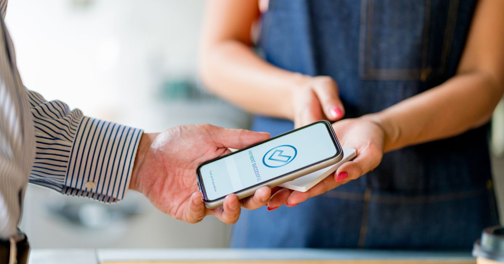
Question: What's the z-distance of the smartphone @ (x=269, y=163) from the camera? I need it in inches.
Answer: About 27.5 inches.

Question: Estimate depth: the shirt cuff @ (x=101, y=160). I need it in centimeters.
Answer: About 73.9 centimeters.

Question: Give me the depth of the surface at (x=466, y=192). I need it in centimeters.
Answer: About 90.9 centimeters.

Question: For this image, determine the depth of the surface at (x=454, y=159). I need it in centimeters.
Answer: About 90.7 centimeters.

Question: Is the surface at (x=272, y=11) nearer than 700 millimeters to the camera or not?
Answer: No.

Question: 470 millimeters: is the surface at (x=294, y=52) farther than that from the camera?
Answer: Yes.

